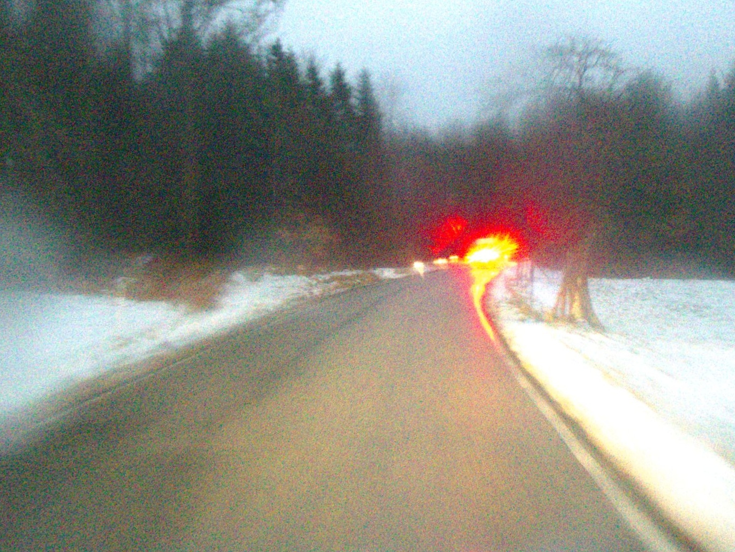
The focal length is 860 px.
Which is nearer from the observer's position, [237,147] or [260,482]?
[260,482]

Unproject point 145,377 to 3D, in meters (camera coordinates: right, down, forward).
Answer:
(-3.26, 1.43, 12.95)

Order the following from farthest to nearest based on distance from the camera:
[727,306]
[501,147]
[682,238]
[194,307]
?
[682,238], [727,306], [194,307], [501,147]

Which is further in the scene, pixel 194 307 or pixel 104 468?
pixel 194 307

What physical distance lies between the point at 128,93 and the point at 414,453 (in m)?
56.8

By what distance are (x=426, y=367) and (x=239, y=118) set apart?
209ft

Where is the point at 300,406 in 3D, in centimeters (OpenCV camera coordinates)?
(-69, 129, 905)

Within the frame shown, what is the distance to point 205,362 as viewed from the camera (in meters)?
14.1

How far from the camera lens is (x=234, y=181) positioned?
7029 centimetres

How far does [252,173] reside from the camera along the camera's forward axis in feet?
229

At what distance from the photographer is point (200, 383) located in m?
11.4

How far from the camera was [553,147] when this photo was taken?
2534cm

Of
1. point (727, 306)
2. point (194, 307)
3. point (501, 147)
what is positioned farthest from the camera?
point (727, 306)

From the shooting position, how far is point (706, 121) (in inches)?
2735

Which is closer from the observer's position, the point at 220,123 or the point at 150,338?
the point at 150,338

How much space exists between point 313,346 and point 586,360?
4.85 meters

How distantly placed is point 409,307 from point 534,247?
3938 millimetres

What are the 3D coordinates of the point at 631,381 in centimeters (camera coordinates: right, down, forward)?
(347, 132, 1126)

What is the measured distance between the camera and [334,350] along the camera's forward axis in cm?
1426

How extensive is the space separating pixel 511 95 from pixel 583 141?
2860 millimetres

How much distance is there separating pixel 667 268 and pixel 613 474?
203ft

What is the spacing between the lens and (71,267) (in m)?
43.3

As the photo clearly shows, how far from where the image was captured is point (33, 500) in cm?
601
